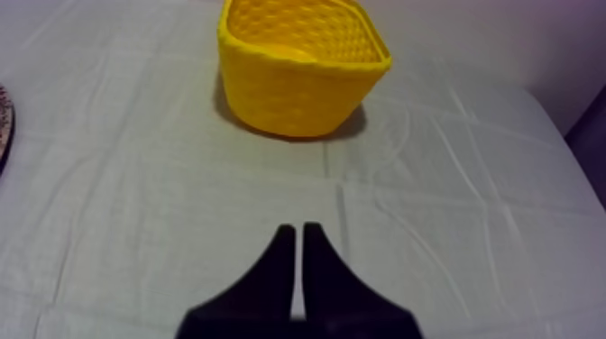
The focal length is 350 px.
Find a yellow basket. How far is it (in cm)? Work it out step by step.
Pixel: (301, 87)
Opposite edges: (221, 68), (388, 68)
Size in pixels = 388 - 221 = 167 px
True size ≈ 16.0 cm
Depth = focal length * true size / size in pixels = 350 * 16.0 / 167 = 33.5 cm
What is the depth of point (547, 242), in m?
0.38
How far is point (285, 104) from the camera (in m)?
0.33
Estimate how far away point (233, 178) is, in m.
0.32
